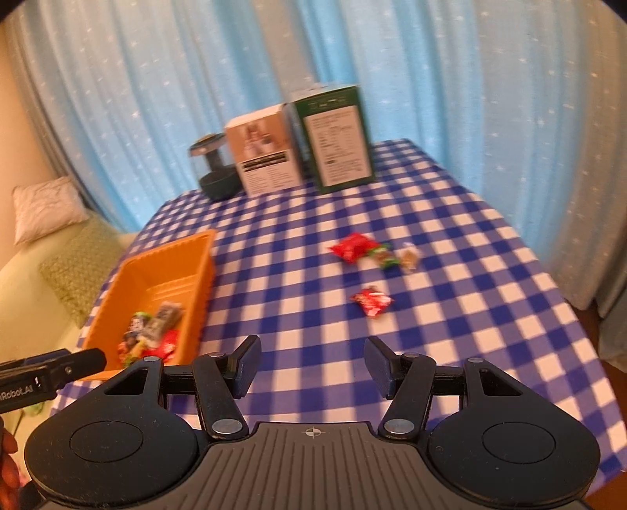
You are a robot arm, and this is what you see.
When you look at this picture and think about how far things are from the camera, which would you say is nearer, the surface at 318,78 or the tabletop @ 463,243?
The tabletop @ 463,243.

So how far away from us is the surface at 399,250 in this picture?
41.0 cm.

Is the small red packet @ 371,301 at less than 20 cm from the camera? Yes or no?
No.

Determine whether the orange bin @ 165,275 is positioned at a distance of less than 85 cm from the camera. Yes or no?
Yes.

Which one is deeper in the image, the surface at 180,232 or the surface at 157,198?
The surface at 157,198.

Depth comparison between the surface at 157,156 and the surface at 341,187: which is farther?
The surface at 157,156.

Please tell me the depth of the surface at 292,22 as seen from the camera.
55.4 cm.

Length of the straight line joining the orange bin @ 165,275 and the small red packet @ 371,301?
37.7 cm.

